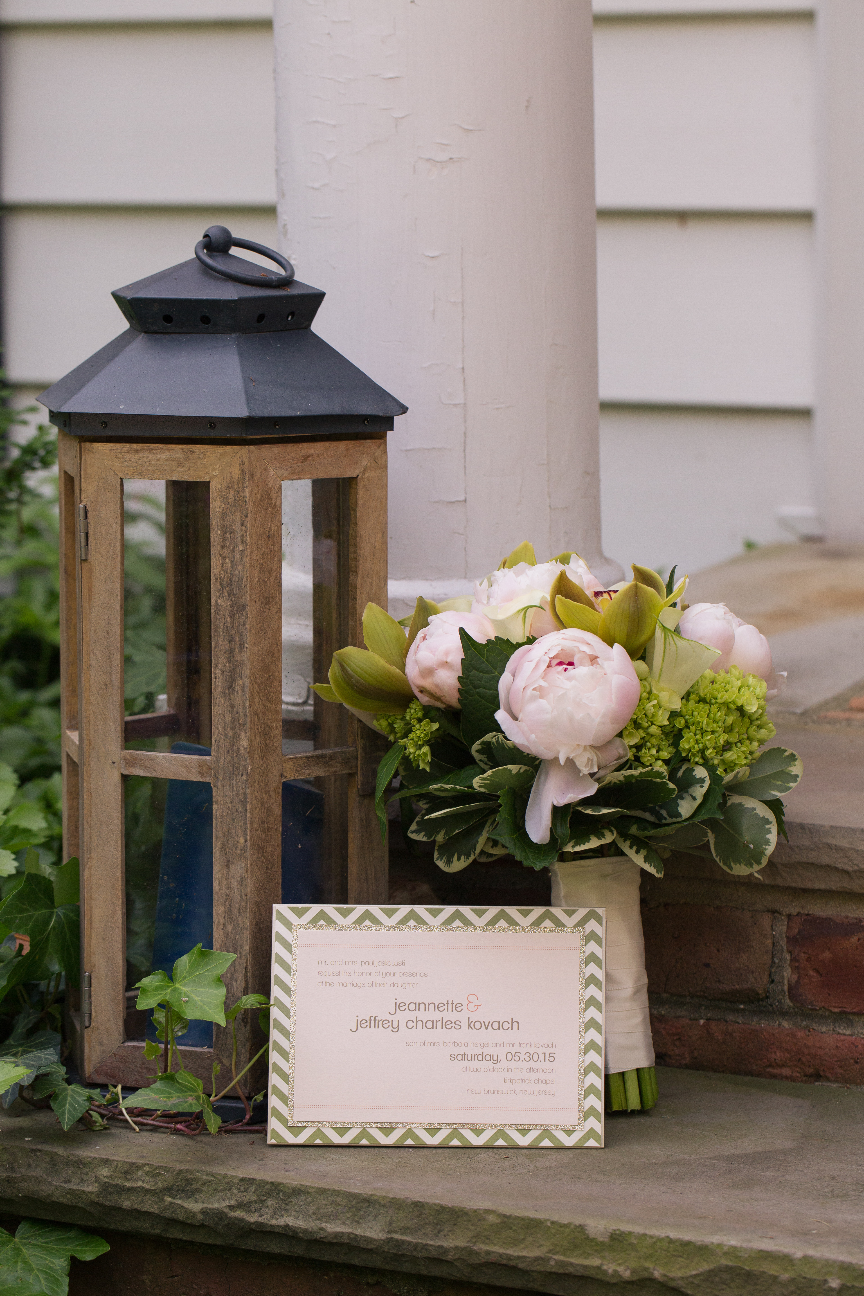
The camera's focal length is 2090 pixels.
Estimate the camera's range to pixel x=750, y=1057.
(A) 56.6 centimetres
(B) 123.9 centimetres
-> B
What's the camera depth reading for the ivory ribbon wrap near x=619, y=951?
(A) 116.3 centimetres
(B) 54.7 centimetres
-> A
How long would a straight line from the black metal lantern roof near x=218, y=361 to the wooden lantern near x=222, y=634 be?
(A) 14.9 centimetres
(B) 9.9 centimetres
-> A
